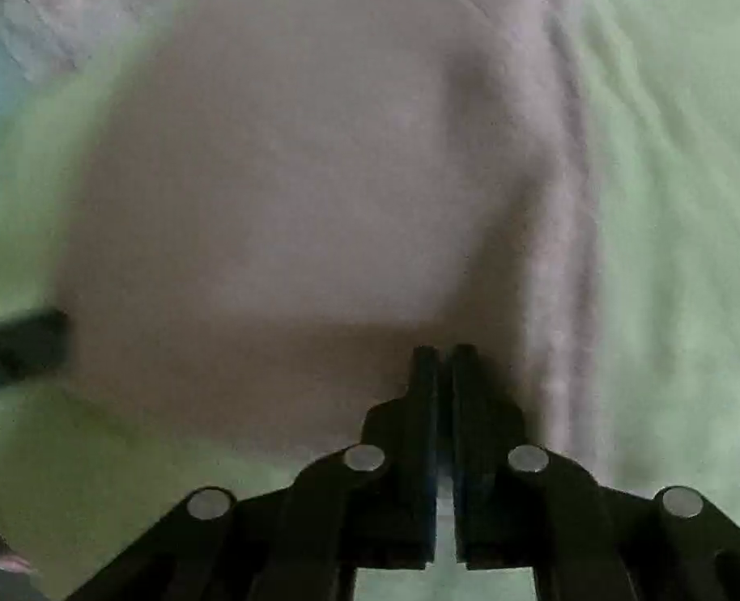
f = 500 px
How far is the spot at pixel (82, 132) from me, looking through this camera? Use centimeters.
35.2cm.
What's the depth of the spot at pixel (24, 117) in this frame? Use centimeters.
44.6cm.
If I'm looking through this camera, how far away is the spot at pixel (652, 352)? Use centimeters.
13.1cm.
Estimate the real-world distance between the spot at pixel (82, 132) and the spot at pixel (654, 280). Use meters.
0.418m.
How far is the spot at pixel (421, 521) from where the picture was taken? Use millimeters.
74mm.
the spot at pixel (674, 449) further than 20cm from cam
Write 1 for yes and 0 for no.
0
